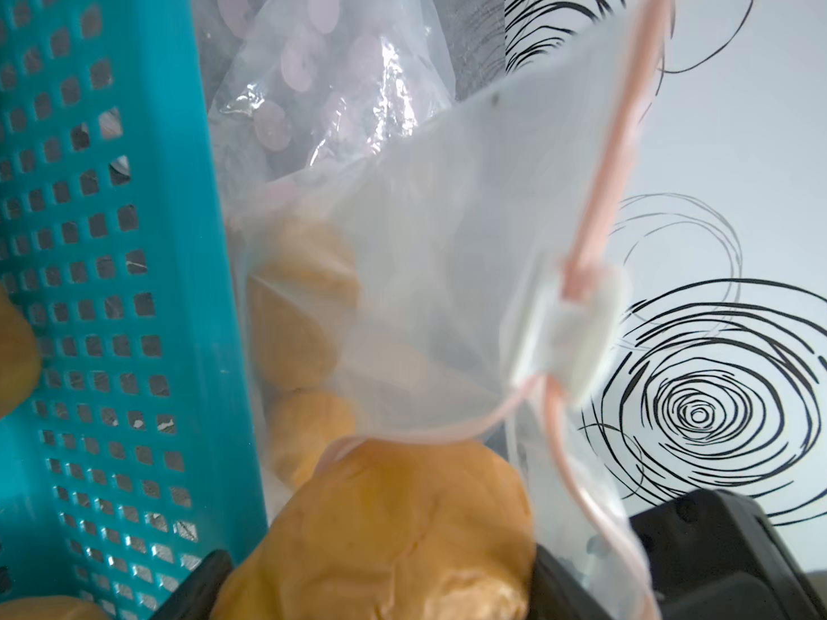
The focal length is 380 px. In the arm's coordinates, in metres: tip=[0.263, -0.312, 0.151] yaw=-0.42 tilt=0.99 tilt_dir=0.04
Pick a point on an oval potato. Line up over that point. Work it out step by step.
Oval potato: at (378, 528)
Where the gripper would land: (276, 511)
Error right in the picture ≈ -0.014 m (measured in the arm's xy plane; from this camera angle, the point appears right of the landing spot)
Error up in the picture ≈ 0.018 m (measured in the arm's xy plane; from this camera angle, the point appears below the landing spot)
Picture right, in the arm's axes = (cos(yaw), sin(yaw)) = (cos(-0.42), sin(-0.42)) = (0.913, -0.408)
Picture up, in the arm's axes = (-sin(yaw), cos(yaw)) = (0.408, 0.913)
Move = error right × picture right + error up × picture up = -0.014 × (0.913, -0.408) + 0.018 × (0.408, 0.913) = (-0.005, 0.022) m
New position = tip + move = (0.263, -0.312) + (-0.005, 0.022) = (0.258, -0.290) m
Distance to move = √((-0.005)² + 0.022²) = 0.023 m
Already lined up (within 0.02 m)? 0.023 ≥ 0.02, so no
